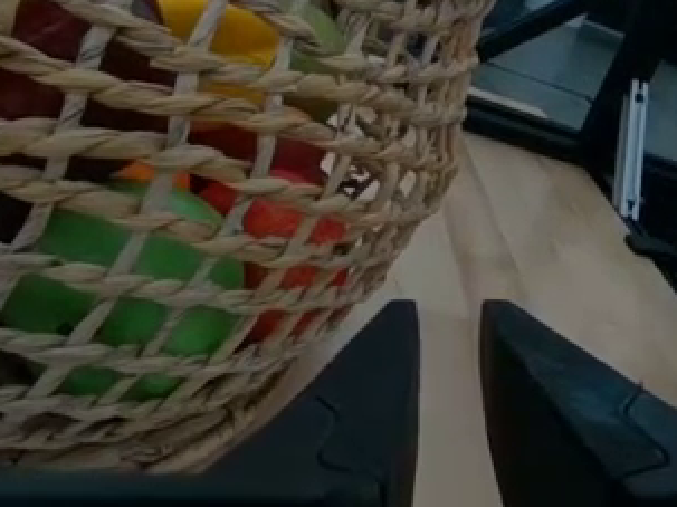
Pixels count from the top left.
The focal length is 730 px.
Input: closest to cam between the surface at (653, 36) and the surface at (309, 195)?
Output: the surface at (309, 195)
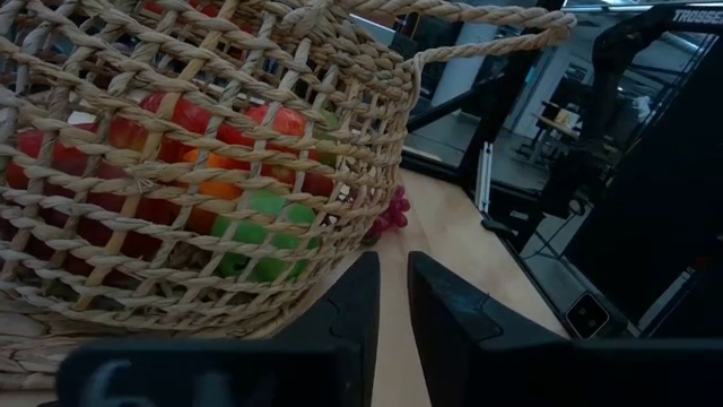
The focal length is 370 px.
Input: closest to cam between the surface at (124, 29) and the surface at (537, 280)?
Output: the surface at (124, 29)
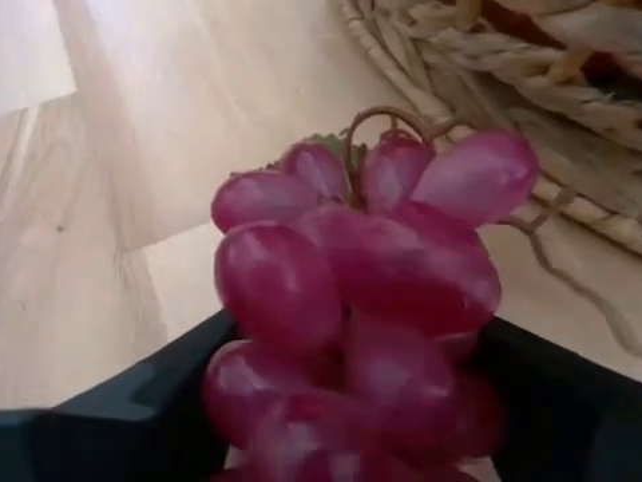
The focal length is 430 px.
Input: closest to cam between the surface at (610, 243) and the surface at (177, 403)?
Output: the surface at (177, 403)
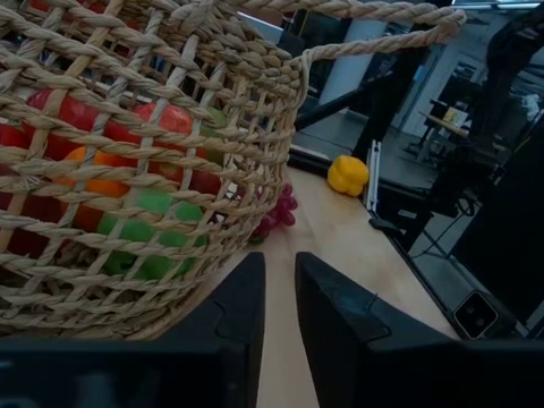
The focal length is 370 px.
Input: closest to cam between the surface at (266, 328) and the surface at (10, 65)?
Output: the surface at (10, 65)
